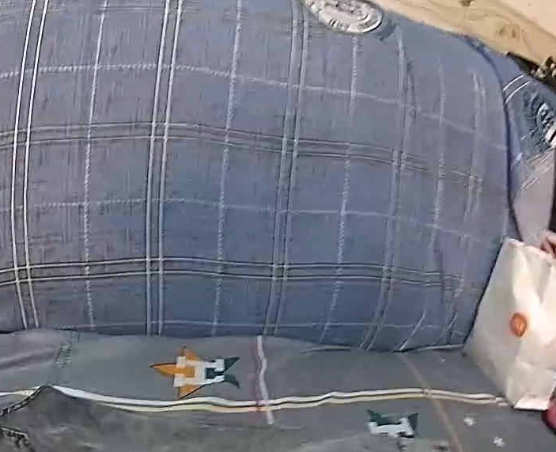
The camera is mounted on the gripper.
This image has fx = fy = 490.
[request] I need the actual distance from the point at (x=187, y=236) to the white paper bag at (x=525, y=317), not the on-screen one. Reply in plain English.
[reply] The point at (x=187, y=236) and the white paper bag at (x=525, y=317) are 486 mm apart.
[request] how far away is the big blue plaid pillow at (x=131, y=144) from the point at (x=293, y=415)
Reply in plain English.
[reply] The direct distance between the point at (x=293, y=415) and the big blue plaid pillow at (x=131, y=144) works out to 359 mm.
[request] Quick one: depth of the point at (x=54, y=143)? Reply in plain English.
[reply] Seen from the camera, the point at (x=54, y=143) lies at a depth of 511 mm.
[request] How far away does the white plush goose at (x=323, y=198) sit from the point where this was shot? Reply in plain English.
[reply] I don't see any white plush goose in this image.
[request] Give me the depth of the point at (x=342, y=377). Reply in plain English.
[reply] The scene depth at the point at (x=342, y=377) is 601 mm.
